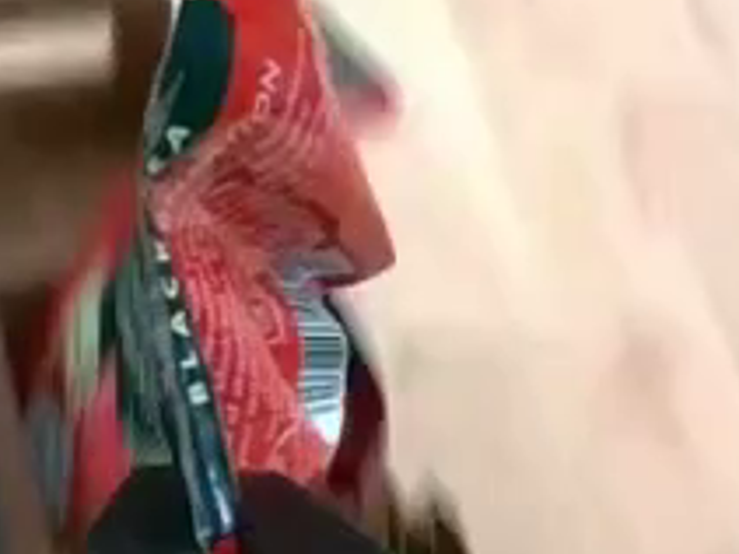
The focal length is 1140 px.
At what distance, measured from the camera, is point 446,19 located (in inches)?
16.19

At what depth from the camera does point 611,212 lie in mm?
363

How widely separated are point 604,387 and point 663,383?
17 millimetres

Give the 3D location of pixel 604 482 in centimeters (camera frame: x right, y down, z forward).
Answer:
(5.6, 5.1, 30.1)

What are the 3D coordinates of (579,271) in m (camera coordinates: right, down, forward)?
(0.057, -0.001, 0.345)

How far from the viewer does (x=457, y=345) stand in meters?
0.32

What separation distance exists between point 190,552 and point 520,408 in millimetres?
235

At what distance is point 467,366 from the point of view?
12.41 inches

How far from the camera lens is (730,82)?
414 mm

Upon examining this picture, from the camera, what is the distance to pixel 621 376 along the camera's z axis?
32.3 cm

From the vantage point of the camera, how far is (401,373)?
1.013ft

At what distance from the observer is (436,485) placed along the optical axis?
0.949 ft

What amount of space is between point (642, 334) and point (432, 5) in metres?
0.15

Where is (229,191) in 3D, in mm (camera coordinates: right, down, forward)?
(-15, -9, 116)

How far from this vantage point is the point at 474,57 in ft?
1.31
